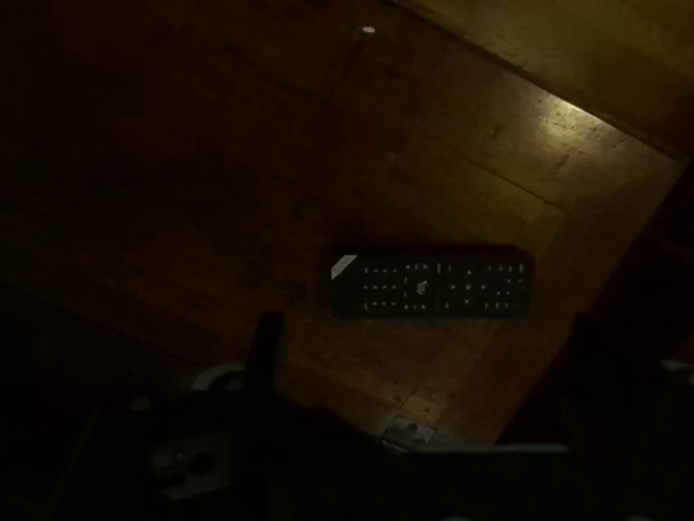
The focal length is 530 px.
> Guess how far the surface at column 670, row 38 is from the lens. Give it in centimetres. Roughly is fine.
108 cm or so.
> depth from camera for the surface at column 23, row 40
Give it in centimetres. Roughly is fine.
Looks like 38 cm.
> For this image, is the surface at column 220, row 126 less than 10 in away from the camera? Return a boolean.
false
